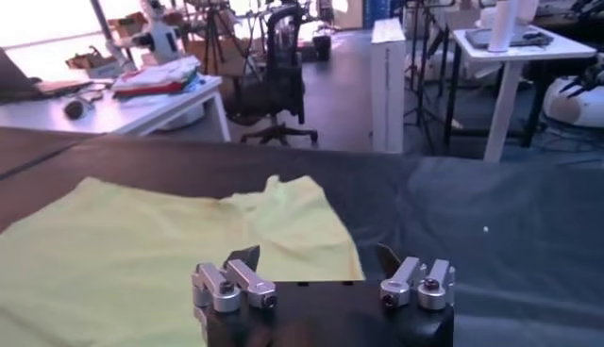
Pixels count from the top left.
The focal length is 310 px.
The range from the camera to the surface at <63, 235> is 47.6 centimetres.
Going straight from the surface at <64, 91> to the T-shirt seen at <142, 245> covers 130.9 centimetres.
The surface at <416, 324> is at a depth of 13.6 centimetres.
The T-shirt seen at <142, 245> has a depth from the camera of 43.7 centimetres.
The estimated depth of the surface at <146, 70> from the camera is 116.9 centimetres.
